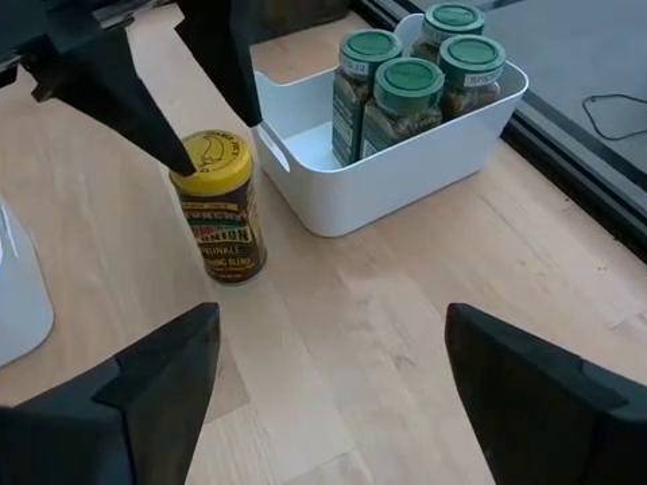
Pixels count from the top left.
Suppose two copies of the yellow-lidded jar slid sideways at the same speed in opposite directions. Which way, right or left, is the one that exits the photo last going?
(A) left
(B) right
B
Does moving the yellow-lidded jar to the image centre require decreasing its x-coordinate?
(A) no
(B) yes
A
